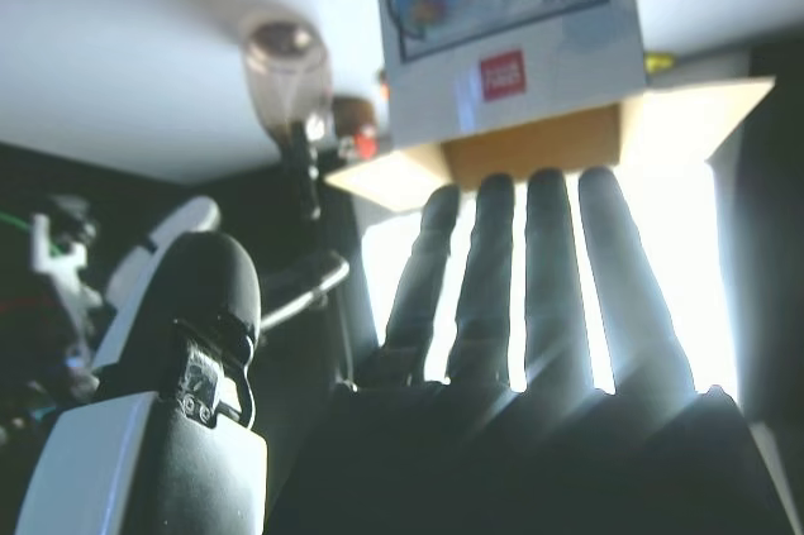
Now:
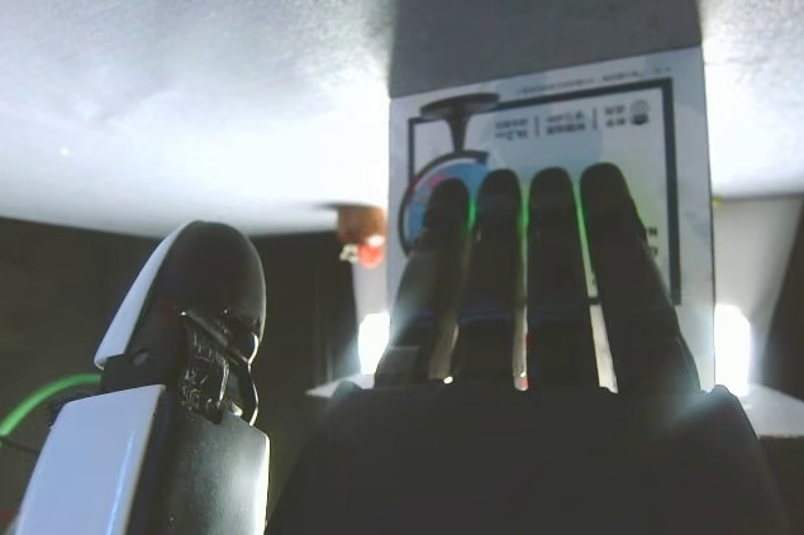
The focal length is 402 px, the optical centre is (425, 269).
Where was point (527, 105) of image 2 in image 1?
out of view
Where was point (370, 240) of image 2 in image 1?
[365, 131]
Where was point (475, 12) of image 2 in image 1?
out of view
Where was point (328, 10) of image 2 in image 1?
out of view
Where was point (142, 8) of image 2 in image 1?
out of view
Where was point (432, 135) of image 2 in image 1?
out of view
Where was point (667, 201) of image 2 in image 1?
out of view
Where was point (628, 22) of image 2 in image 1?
out of view
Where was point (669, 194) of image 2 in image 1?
out of view
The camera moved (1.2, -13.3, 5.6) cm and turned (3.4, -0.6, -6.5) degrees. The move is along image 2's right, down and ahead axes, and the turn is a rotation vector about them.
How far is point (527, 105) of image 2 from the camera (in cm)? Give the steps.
In image 1: out of view, so can't triangulate
Depth ≈ 18.5 cm
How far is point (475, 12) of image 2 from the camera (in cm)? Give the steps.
In image 1: out of view, so can't triangulate
Depth ≈ 14.6 cm
